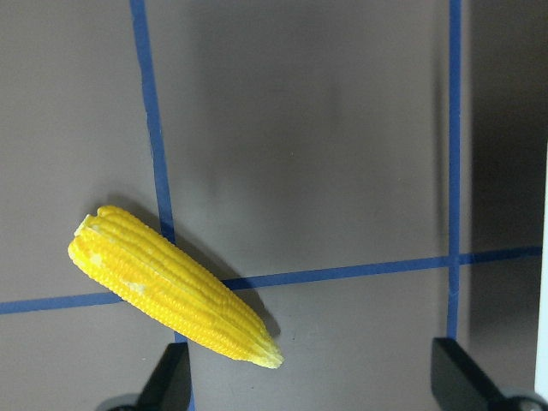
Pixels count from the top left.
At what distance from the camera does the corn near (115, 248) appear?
27cm.
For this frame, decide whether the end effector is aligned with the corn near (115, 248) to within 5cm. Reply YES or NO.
NO.
